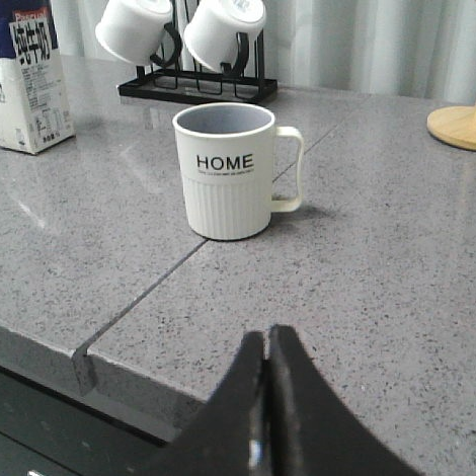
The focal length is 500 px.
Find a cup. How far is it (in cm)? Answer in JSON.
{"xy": [225, 139], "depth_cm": 37.2}
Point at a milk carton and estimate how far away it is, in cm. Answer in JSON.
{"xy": [6, 34], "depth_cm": 51.8}
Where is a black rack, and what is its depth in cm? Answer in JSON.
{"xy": [177, 85], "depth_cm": 82.5}
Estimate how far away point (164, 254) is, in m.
0.410
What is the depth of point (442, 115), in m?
0.644
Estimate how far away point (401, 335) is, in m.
0.326
